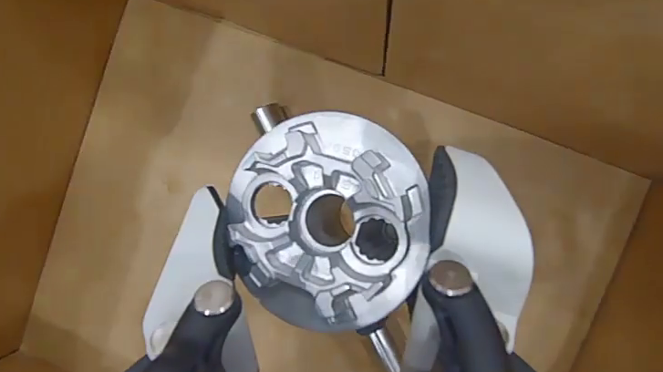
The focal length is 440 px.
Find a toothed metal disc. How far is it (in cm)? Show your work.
Location: (326, 266)
Opposite edges: (327, 112), (327, 331)
Apparent size = 331 - 112 = 219 px
Real size ≈ 5.3 cm
Depth = focal length · real size / apparent size = 440 · 5.3 / 219 = 10.6 cm
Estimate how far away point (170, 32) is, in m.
0.23
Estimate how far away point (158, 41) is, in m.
0.24
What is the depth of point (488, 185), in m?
0.10
